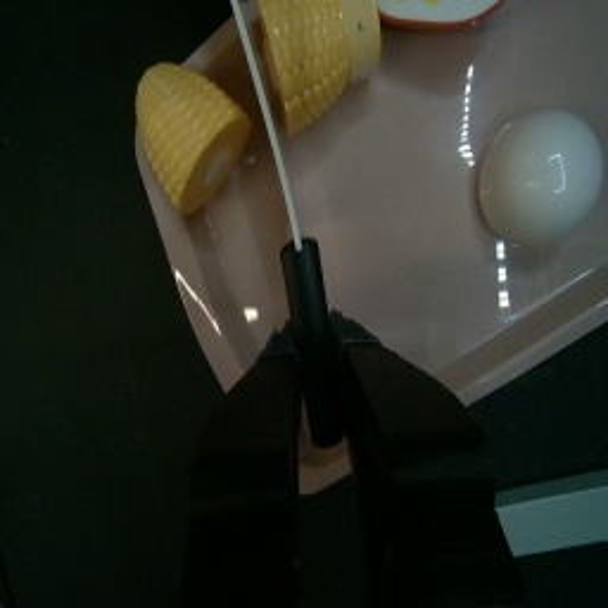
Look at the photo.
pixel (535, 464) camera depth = 6.8 inches
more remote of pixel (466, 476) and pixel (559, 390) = Pixel (559, 390)
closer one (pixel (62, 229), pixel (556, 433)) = Pixel (556, 433)
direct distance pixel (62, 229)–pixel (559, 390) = 10.3 inches
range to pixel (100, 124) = 7.8 inches
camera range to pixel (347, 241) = 7.0 inches
